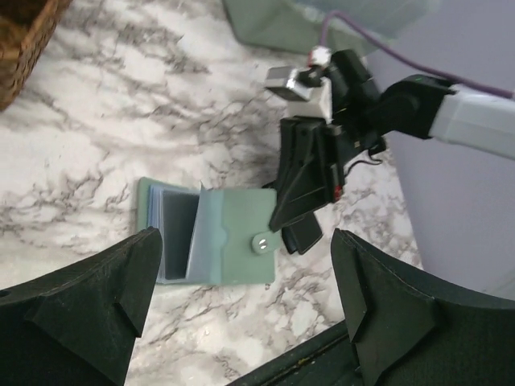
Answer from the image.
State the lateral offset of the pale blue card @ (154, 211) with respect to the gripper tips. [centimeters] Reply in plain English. 9.8 cm left to line up with the pale blue card @ (154, 211).
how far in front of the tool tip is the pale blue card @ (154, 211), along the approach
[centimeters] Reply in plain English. 11.0 cm more.
